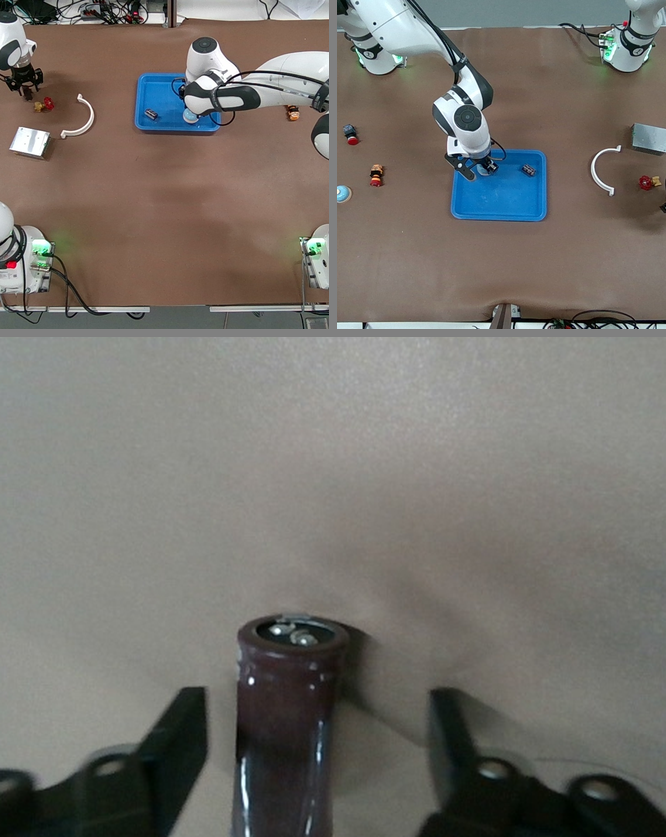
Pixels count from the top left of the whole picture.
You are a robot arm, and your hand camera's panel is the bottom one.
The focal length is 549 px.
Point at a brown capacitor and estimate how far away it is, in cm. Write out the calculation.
Pixel: (291, 731)
Opposite edges: (236, 735), (332, 737)
Size in pixels = √((332 − 236)² + (737 − 735)²) = 96 px
Real size ≈ 2.5 cm
Distance = focal length × real size / size in pixels = 549 × 2.5 / 96 = 14.3 cm
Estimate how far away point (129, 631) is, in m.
0.18
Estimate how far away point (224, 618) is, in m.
0.17
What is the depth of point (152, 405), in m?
0.16
